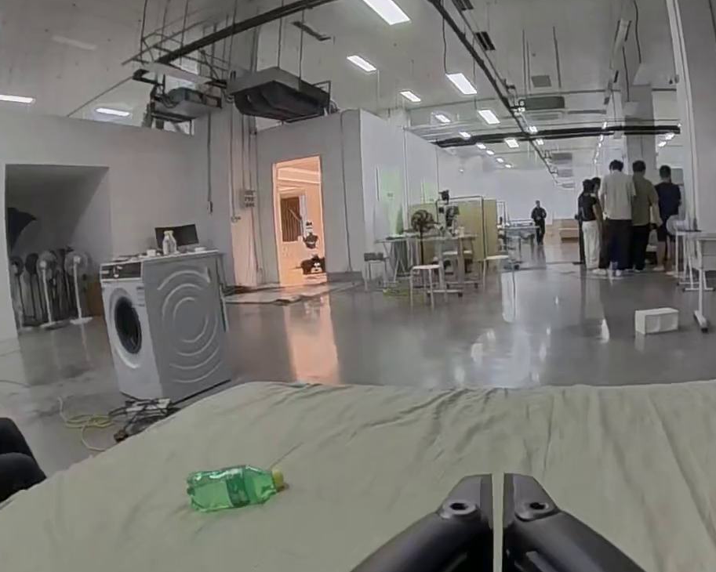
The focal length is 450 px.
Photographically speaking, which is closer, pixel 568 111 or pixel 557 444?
pixel 557 444

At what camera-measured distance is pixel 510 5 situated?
6357 mm

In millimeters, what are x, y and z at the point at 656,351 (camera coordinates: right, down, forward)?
(1905, 444, 2412)

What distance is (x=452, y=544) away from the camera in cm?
7.8

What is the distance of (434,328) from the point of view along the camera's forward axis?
4069 millimetres

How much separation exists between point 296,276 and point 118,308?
18.390 feet

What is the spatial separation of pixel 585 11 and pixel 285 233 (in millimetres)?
6616

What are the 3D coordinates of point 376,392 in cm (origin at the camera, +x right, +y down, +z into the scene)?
(4.1, 27.0, 112.0)

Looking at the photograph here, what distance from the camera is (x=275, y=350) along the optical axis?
3947mm

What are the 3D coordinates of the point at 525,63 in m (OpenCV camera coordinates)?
(2.978, -4.347, 7.452)

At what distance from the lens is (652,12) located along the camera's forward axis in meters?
5.125

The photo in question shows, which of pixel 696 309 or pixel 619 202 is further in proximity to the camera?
pixel 619 202

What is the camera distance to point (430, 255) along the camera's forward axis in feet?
21.479

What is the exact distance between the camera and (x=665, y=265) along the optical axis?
548.9 cm

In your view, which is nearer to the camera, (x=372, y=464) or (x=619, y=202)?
(x=372, y=464)

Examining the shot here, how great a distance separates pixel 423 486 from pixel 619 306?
3.958 metres

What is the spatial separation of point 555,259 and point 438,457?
6867 millimetres

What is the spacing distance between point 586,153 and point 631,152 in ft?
2.595

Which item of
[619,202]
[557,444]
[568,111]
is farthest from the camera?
[568,111]

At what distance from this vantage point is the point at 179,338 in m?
2.562

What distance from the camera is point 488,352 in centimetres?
309.4

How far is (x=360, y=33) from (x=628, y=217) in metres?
5.486

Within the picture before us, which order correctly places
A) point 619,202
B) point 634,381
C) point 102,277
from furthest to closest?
point 619,202 > point 102,277 > point 634,381
